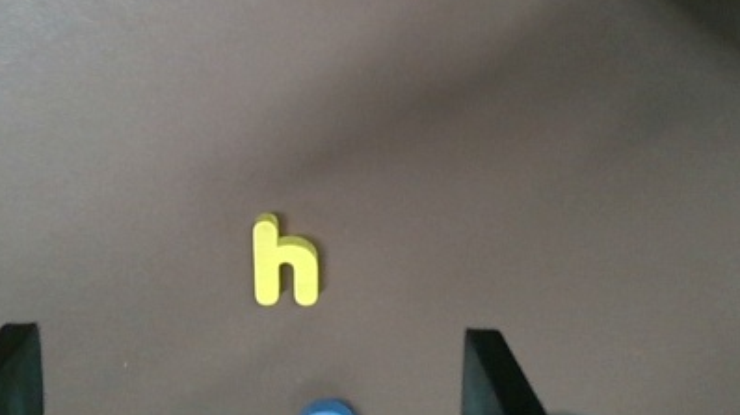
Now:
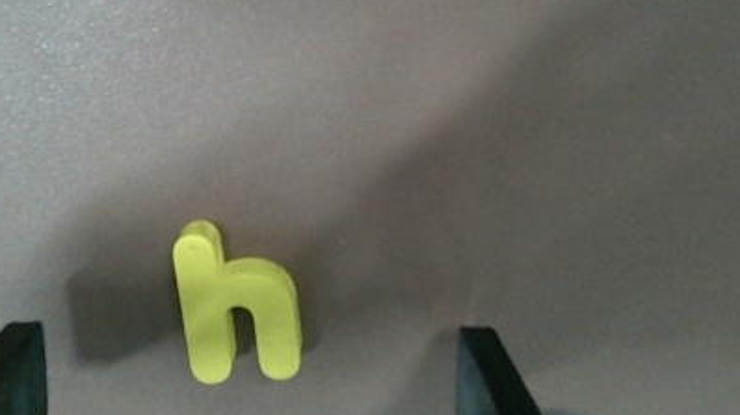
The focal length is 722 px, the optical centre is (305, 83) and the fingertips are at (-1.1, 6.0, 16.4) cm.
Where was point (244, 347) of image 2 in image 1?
[285, 287]
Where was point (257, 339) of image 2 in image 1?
[294, 281]
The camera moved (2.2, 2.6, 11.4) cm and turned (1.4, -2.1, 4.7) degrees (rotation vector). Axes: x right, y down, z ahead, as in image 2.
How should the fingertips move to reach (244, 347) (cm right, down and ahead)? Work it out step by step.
Same point in image 1: (285, 287)
Lens distortion: small
With the camera's turn undone = (285, 287) rotated by (-1.4, 2.1, -4.7) degrees = (329, 306)
Shift in x = 329 - 244 = 85 px
Pixels from centre = 329 - 305 = 24 px
Depth = (focal length × move right - pixels from centre × move ahead) / shift = (722 × 2.2 - 24 × 11.4) / 85 = (1588.4 - 273.6) / 85 = 1314.8 / 85 = 15.5 cm
Right of the camera = (x - centre x) × depth / focal length = (244 - 305) × 15.5 / 722 = -1.3 cm
Down from the camera = (y - centre y) × depth / focal length = (347 - 83) × 15.5 / 722 = 5.7 cm
Offset = (right, down, depth) - fingertips = (-1.3, 5.7, 15.5) - (-1.1, 6.0, 16.4) = (-0.2, -0.3, -0.9) cm
Between the fingers? yes
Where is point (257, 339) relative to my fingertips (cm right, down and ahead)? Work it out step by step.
Same point in image 1: (294, 281)
Lens distortion: small
With the camera's turn undone = (294, 281) rotated by (-1.4, 2.1, -4.7) degrees = (338, 299)
Shift in x = 338 - 257 = 81 px
Pixels from centre = 338 - 305 = 33 px
Depth = (focal length × move right - pixels from centre × move ahead) / shift = (722 × 2.2 - 33 × 11.4) / 81 = (1588.4 - 376.2) / 81 = 1212.2 / 81 = 15.0 cm
Right of the camera = (x - centre x) × depth / focal length = (257 - 305) × 15.0 / 722 = -1.0 cm
Down from the camera = (y - centre y) × depth / focal length = (339 - 83) × 15.0 / 722 = 5.3 cm
Offset = (right, down, depth) - fingertips = (-1.0, 5.3, 15.0) - (-1.1, 6.0, 16.4) = (0.1, -0.7, -1.4) cm
Between the fingers? yes
